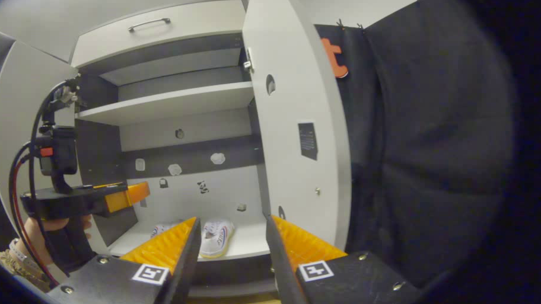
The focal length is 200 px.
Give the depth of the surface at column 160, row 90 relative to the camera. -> Somewhere near 22.7 inches.
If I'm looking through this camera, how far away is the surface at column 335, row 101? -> It's 6.1 inches away.
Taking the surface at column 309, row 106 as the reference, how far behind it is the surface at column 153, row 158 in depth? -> Around 16.1 inches deeper.
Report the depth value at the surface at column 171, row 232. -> About 4.3 inches from the camera.
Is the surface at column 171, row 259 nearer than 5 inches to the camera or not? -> Yes
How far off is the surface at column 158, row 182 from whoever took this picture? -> Estimated at 23.5 inches.
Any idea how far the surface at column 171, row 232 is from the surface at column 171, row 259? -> Just about 1.4 inches.
